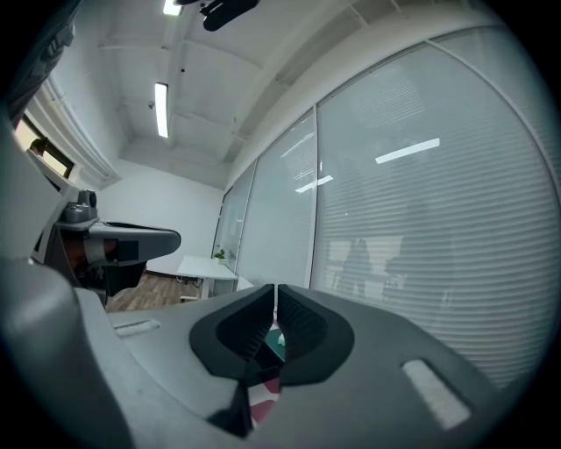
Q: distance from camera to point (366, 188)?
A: As far as I can tell, point (366, 188) is 0.49 m from the camera.
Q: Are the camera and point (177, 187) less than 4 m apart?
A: Yes.
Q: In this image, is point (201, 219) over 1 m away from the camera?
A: Yes.
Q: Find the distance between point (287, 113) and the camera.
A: The distance between the camera and point (287, 113) comes out to 1.26 m.
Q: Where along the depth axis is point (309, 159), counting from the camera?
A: The camera depth at point (309, 159) is 0.82 m.
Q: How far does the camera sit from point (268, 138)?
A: Point (268, 138) is at a depth of 1.51 m.
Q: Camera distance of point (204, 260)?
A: The range from the camera to point (204, 260) is 1.70 m.
